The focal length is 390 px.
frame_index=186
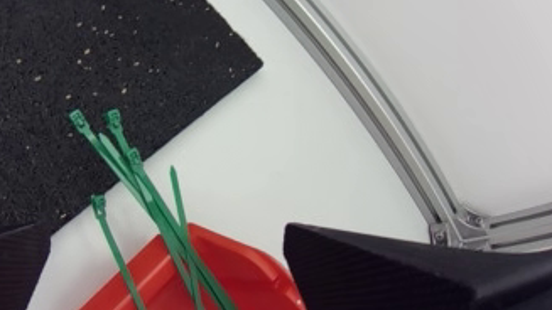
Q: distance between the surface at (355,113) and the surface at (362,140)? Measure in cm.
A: 3.5cm
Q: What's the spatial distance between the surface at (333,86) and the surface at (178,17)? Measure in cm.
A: 21.0cm
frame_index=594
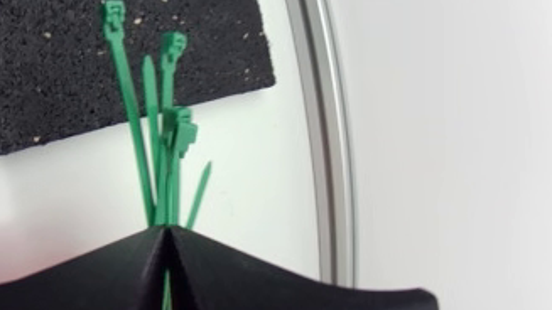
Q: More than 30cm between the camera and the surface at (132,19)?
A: No
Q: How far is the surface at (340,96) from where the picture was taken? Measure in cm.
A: 41.5cm
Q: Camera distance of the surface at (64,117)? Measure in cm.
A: 16.9cm
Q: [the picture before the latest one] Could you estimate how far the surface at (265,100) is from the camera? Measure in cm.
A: 40.6cm
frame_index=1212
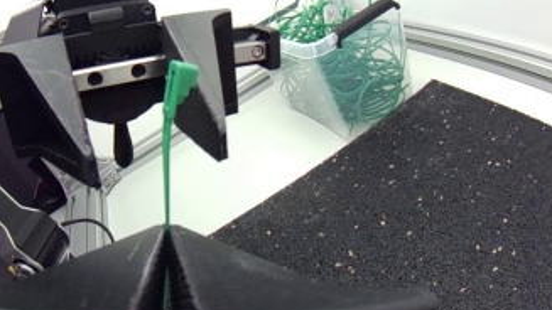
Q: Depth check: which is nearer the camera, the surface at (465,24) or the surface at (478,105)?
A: The surface at (478,105)
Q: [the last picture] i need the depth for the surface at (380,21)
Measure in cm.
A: 50.0cm
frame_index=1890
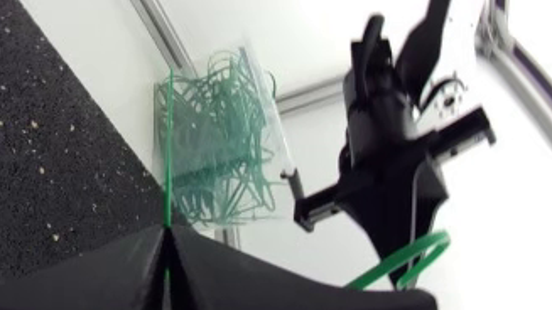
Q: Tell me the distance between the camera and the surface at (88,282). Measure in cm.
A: 5.2cm
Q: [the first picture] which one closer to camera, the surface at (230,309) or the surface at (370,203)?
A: The surface at (230,309)
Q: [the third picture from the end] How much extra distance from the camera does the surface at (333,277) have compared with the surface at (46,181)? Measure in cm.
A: 30.2cm
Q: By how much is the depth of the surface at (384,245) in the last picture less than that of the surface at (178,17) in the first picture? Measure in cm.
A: 13.5cm
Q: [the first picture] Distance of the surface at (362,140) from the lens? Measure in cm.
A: 47.5cm
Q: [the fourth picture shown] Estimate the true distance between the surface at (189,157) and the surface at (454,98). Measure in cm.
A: 32.2cm
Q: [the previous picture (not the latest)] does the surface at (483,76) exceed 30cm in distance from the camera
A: Yes
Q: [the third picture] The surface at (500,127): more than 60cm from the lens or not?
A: No
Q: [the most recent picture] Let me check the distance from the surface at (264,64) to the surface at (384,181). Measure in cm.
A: 64.2cm
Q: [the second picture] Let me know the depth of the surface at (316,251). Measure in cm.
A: 46.0cm
